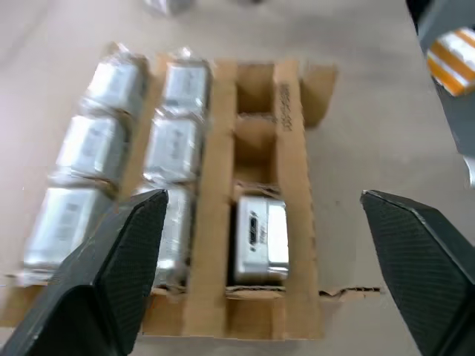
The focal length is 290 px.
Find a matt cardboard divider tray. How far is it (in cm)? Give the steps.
Location: (257, 153)
Opposite edges: (232, 337), (246, 64)
Span in pixels = sqrt((246 - 232)^2 + (337 - 64)^2) = 273 px
Actual span: about 16.2 cm
Distance from the camera = focal length * actual span / span in pixels = 290 * 16.2 / 273 = 17.2 cm
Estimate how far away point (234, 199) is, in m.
0.149
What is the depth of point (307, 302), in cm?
12.4
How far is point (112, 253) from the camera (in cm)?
6.3
